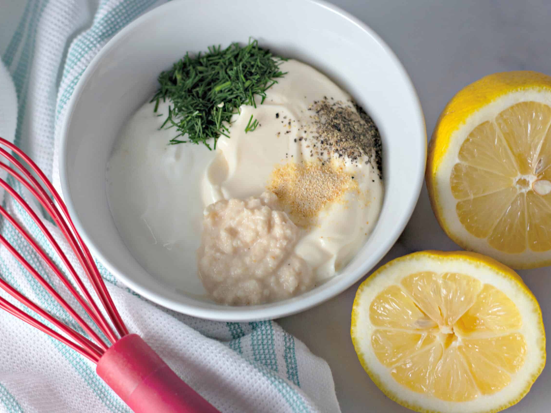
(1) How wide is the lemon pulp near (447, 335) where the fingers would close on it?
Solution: 5.2 cm.
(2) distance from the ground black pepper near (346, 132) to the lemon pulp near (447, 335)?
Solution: 7.5 cm.
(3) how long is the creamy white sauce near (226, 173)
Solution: 8.9 cm.
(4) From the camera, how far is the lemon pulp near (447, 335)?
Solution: 25.7 cm.
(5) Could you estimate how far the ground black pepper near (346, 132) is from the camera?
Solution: 26.2 cm.
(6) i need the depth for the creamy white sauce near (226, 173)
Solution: 26.3 cm.
